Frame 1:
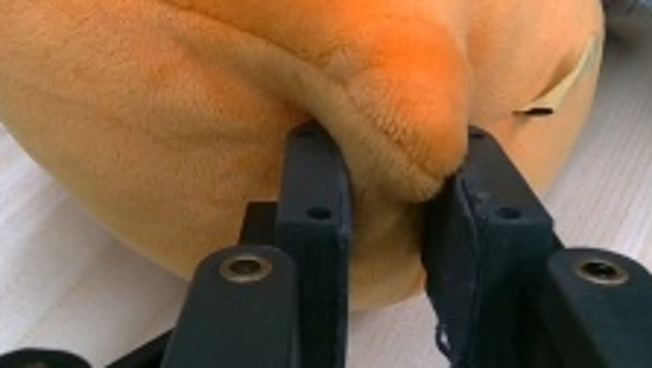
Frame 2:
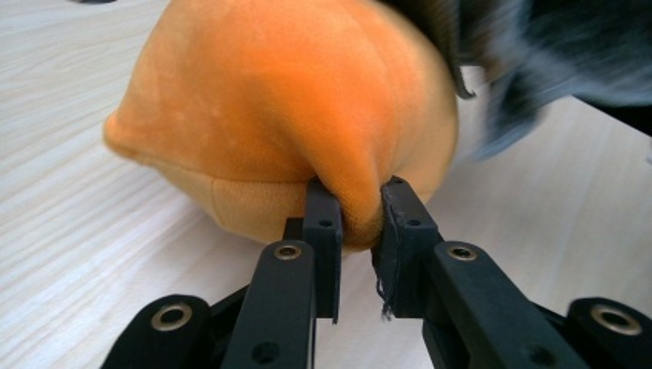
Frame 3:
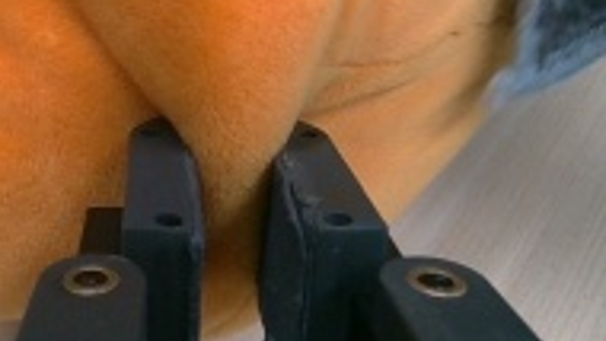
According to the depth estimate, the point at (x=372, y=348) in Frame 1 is 16 centimeters from the camera.
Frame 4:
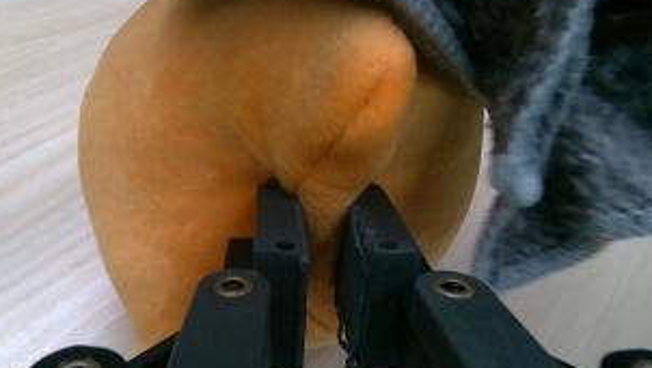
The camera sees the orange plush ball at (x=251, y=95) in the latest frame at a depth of 8 centimeters.
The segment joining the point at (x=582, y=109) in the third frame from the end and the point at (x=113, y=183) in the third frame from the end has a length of 38 centimeters.
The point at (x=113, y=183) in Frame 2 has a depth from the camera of 18 centimeters.
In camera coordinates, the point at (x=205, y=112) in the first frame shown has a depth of 9 centimeters.
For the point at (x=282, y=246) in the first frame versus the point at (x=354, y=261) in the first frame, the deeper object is the point at (x=354, y=261) in the first frame.
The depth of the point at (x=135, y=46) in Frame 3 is 8 centimeters.
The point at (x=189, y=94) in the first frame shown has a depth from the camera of 9 centimeters.
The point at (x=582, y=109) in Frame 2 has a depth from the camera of 31 centimeters.
